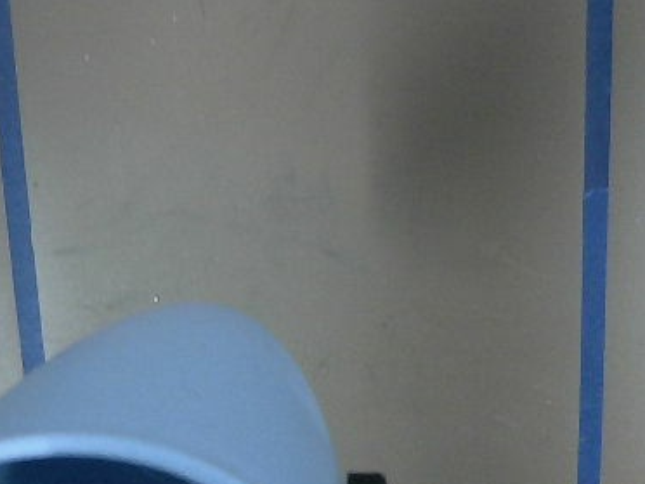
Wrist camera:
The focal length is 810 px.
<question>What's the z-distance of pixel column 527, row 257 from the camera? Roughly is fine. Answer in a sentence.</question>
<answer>The camera is 0.34m from pixel column 527, row 257.</answer>
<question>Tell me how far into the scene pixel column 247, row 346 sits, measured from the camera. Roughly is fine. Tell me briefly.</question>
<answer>Roughly 0.24m from the viewpoint.</answer>
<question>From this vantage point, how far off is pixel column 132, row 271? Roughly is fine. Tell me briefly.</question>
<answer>Looks like 0.33m.</answer>
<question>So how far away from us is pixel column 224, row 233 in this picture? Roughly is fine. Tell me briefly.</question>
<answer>Estimated at 0.33m.</answer>
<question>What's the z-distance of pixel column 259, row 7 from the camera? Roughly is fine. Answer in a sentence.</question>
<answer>I'd say 0.31m.</answer>
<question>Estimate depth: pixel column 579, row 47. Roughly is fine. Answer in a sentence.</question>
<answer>The depth is 0.32m.</answer>
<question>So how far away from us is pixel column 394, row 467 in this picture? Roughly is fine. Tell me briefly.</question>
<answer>Roughly 0.35m.</answer>
